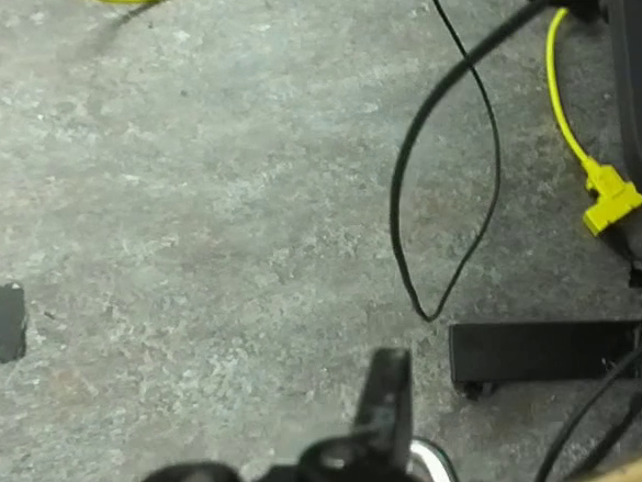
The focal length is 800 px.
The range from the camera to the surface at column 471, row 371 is 97.7 cm.
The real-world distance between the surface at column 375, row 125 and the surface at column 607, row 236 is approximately 35.5 cm.
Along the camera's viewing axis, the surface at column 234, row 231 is 109.3 cm out.
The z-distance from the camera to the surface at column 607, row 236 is 104.8 cm.
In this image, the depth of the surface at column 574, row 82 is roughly 114.1 cm.
